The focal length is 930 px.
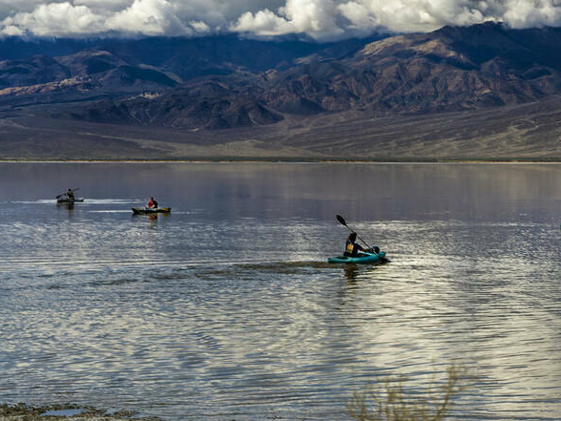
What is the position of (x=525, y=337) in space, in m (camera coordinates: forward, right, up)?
(29.42, 7.81, -4.08)

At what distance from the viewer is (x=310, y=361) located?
26719 millimetres

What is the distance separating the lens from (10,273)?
153 ft

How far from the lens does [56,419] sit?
68.3 feet

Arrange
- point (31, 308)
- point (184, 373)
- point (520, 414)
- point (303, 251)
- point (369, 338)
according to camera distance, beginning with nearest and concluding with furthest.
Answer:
point (520, 414)
point (184, 373)
point (369, 338)
point (31, 308)
point (303, 251)

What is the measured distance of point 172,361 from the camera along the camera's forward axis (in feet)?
88.5

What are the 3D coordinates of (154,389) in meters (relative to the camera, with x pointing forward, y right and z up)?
(23.79, -3.08, -4.42)

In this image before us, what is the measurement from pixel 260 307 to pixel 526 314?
993cm

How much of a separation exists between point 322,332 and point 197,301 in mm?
8031

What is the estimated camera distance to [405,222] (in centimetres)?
7334

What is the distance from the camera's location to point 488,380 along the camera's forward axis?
23.9 meters

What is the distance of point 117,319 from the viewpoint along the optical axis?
33927mm

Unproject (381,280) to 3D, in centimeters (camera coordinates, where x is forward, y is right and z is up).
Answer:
(4334, 468, -324)

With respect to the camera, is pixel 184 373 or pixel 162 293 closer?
pixel 184 373

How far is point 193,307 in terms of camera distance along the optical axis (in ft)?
118

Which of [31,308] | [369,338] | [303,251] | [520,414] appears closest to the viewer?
[520,414]

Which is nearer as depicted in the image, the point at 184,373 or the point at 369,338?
the point at 184,373

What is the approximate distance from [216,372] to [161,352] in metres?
3.22

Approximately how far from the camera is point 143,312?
115 ft

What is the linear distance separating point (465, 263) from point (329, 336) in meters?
20.0

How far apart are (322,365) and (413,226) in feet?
147

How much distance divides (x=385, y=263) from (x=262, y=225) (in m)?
23.6
